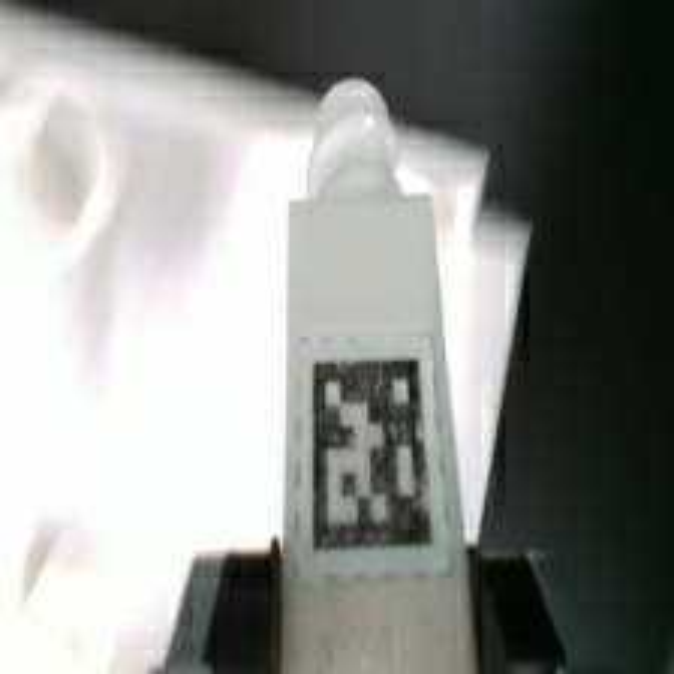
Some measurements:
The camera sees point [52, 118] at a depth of 6.8 in.
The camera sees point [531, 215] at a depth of 8.1 in.
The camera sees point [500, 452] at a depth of 8.9 in.
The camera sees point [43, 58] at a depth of 6.6 in.
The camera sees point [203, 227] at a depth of 7.4 in.
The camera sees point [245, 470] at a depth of 8.3 in.
